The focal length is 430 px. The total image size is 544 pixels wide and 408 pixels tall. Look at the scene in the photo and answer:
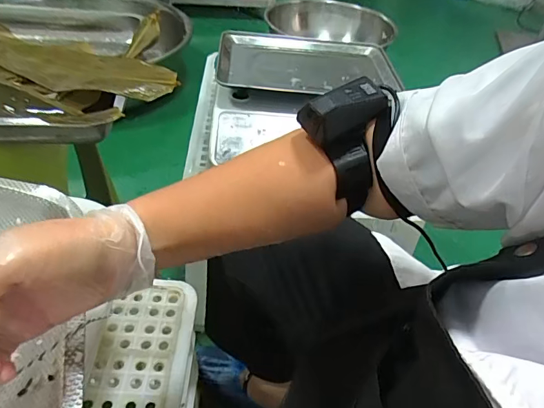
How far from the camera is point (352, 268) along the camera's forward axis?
470 mm

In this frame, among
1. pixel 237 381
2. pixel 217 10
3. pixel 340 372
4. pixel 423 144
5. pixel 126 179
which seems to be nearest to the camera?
pixel 423 144

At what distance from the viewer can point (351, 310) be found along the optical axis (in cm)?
44.3

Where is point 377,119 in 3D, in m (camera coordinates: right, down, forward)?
(0.081, -0.064, 0.328)

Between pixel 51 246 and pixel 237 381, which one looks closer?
pixel 51 246

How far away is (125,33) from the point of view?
0.772m

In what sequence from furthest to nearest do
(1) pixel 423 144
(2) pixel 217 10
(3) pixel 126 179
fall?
(2) pixel 217 10
(3) pixel 126 179
(1) pixel 423 144

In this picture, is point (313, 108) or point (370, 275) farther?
point (370, 275)

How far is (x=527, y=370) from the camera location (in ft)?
0.584

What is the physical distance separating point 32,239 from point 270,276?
31.1 centimetres

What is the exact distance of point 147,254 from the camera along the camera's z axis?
0.864ft

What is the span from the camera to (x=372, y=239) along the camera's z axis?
49.0 centimetres

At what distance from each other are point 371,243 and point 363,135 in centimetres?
19.3

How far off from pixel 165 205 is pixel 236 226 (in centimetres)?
5.1

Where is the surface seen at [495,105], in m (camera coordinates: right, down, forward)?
(0.126, -0.055, 0.240)

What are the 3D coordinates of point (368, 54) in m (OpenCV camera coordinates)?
(0.200, -0.310, 0.890)

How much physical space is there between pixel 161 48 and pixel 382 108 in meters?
1.602

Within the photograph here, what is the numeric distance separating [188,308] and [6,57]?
0.476 metres

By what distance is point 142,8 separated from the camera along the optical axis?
1795mm

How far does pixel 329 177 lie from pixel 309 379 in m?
0.232

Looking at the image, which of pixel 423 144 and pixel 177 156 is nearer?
pixel 423 144

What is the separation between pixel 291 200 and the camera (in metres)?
0.311

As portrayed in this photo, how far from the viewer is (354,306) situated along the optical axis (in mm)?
443
